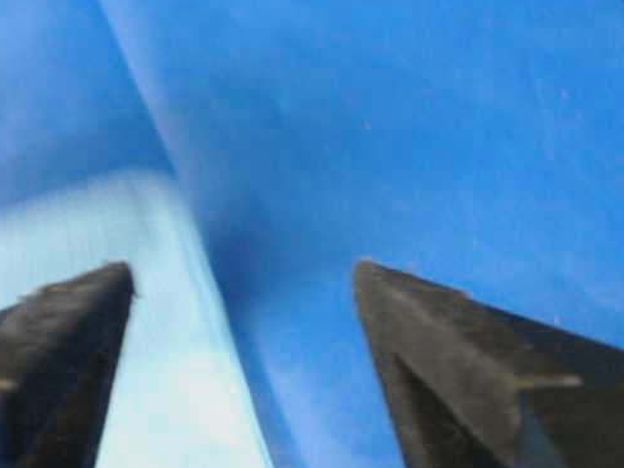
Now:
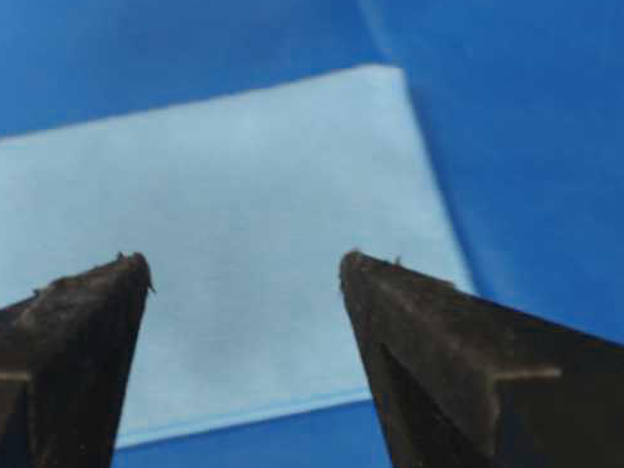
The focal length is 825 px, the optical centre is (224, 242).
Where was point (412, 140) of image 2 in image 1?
[198, 254]
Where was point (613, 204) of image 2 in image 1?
hidden
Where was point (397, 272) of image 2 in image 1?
on the gripper
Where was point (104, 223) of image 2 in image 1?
out of view
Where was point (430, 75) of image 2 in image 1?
[222, 132]
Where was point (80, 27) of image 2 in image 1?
out of view
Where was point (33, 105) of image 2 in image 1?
out of view
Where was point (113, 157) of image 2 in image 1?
out of view
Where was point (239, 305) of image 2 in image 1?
out of view
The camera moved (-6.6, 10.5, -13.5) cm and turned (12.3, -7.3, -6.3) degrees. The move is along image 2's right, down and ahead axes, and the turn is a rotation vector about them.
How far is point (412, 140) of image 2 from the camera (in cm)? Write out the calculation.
In image 1: (198, 254)
Lens distortion: small
With the camera's turn undone = (198, 254) rotated by (-12.3, 7.3, 6.3) degrees = (293, 438)
Parallax in y = 438 − 140 = 298 px
Pixels from centre = 438 − 242 = 196 px
Depth = (focal length × move down − pixels from centre × move ahead) ÷ parallax = (825 × 10.5 − 196 × (-13.5)) ÷ 298 = (8662.5 − (-2646)) ÷ 298 = 11308.5 ÷ 298 = 37.9 cm
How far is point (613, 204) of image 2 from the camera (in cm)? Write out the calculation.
In image 1: hidden, so can't triangulate
Estimated depth ≈ 36.6 cm
